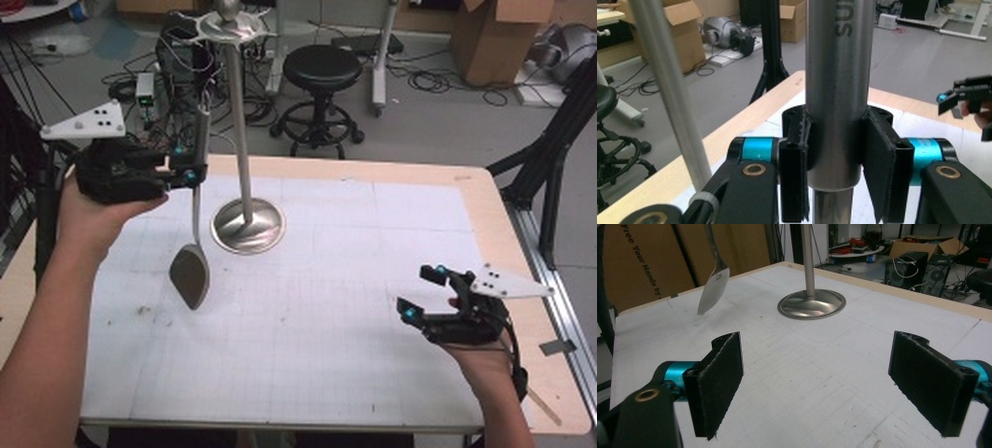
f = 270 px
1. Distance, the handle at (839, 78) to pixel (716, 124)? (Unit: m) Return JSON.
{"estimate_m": 1.62}
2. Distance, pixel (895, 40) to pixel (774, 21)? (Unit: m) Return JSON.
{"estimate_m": 1.84}
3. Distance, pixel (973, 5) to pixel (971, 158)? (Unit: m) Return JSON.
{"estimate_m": 4.59}
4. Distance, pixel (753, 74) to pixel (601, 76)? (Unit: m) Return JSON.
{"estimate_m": 0.99}
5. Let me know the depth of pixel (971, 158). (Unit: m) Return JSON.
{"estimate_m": 0.49}
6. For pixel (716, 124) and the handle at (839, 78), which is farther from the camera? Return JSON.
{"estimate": "pixel (716, 124)"}
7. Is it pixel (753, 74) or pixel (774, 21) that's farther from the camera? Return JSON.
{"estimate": "pixel (753, 74)"}
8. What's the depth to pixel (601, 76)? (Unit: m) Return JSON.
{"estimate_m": 1.63}
